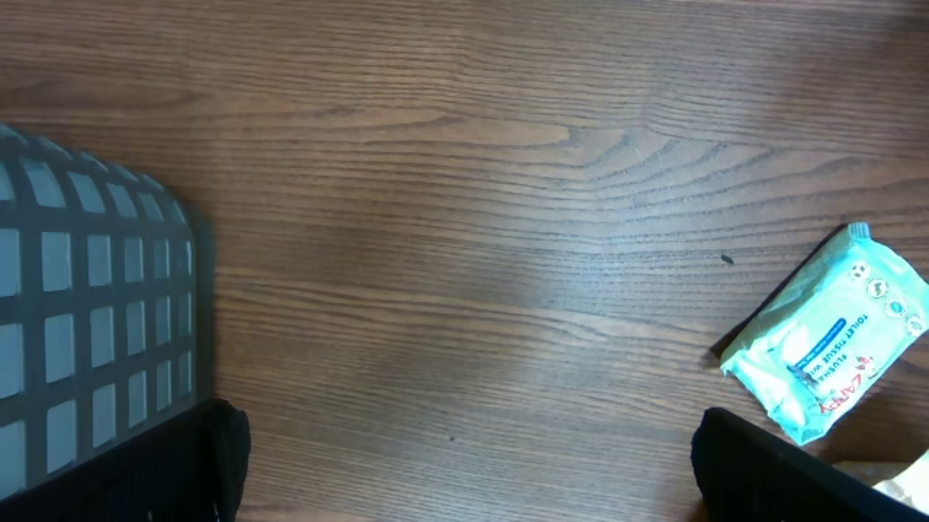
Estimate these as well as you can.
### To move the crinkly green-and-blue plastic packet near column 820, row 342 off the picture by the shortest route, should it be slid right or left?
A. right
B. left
A. right

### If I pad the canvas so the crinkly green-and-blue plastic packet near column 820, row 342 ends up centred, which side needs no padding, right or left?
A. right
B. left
B. left

